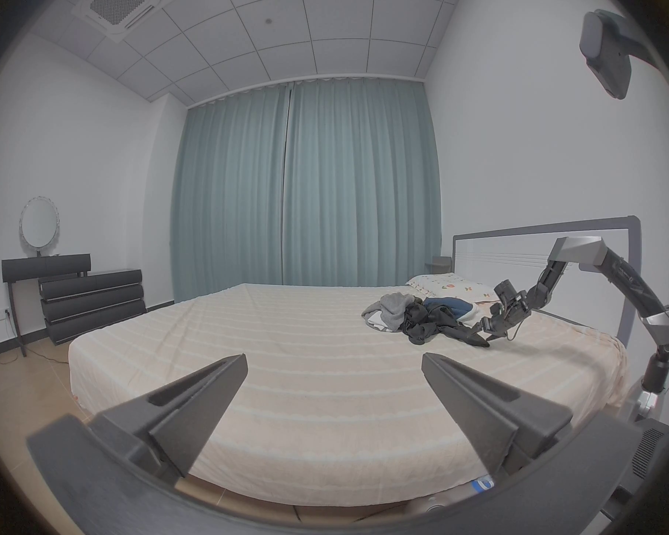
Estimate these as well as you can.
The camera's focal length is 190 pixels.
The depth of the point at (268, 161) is 189.2 centimeters.
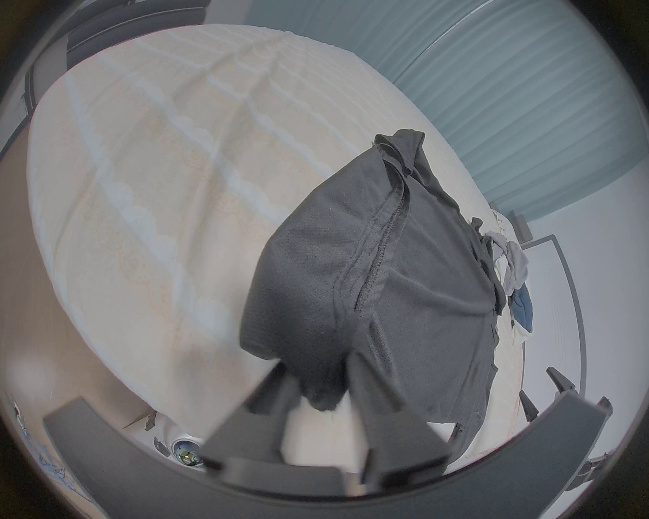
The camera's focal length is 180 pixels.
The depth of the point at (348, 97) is 25.0 centimeters.
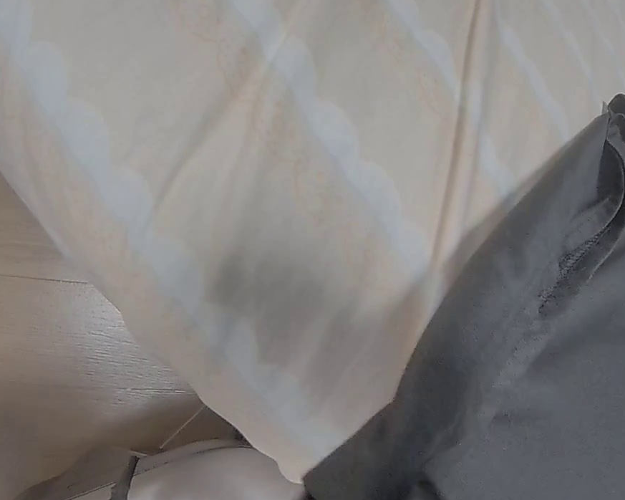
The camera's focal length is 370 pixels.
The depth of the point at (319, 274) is 12.6 centimeters.
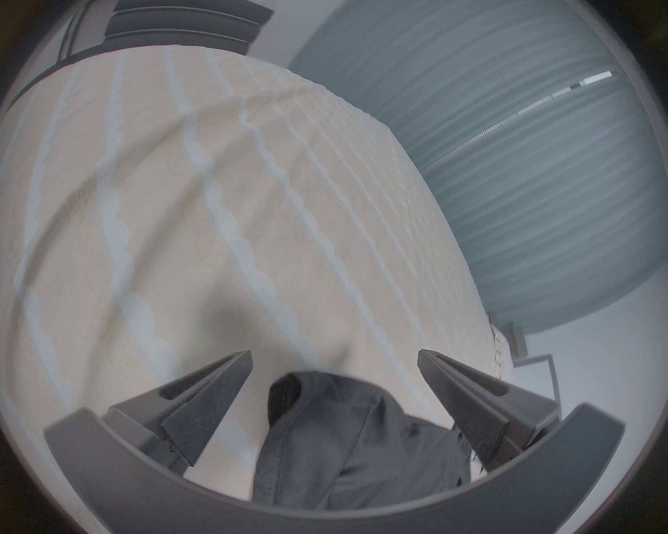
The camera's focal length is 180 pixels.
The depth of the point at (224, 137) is 13.1 centimeters.
